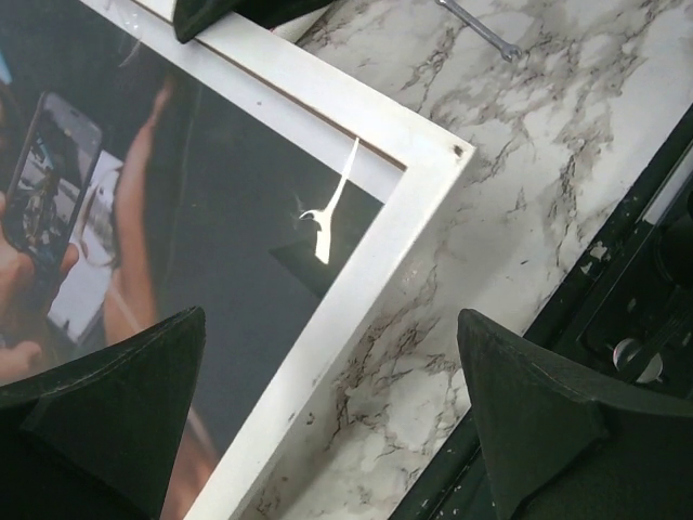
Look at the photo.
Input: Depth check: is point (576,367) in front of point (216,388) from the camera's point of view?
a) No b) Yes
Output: b
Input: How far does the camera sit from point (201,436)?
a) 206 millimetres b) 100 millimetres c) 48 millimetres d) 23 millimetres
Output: a
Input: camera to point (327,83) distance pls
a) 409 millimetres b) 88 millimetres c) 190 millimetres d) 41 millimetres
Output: c
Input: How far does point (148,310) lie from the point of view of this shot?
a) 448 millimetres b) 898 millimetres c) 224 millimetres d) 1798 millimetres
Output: c
